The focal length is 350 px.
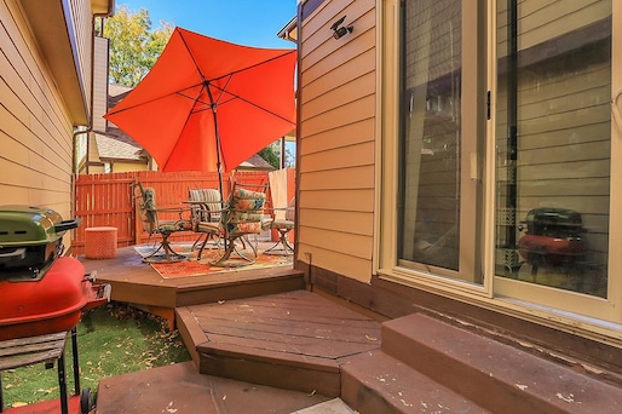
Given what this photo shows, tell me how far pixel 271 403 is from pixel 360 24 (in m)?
2.74

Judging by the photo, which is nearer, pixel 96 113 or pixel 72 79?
pixel 72 79

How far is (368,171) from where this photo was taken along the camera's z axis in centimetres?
268

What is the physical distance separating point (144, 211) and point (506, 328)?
13.7 feet

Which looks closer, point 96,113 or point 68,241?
point 68,241

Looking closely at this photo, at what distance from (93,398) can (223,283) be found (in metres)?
1.27

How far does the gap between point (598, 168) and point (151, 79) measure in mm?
4126

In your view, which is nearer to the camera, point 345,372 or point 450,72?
point 345,372

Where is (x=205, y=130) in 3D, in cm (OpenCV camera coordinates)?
(-160, -116, 519)

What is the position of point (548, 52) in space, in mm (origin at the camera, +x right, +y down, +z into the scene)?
(1169, -761, 1769)

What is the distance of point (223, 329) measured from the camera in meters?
2.40

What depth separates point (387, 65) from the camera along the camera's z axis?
2.55 metres

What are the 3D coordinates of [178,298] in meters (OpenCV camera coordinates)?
(-1.14, 0.78, 2.95)

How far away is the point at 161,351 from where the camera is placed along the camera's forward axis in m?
2.74

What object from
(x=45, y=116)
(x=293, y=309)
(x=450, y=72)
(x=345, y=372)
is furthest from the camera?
(x=45, y=116)

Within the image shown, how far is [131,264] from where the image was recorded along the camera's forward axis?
4189 mm

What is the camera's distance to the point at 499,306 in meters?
1.80

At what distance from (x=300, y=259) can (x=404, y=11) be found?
234 cm

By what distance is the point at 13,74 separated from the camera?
246 cm

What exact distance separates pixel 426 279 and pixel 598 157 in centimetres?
106

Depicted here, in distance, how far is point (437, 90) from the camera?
7.44ft

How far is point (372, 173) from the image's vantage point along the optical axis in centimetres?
265

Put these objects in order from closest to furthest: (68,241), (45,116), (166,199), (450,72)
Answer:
(450,72) < (45,116) < (68,241) < (166,199)
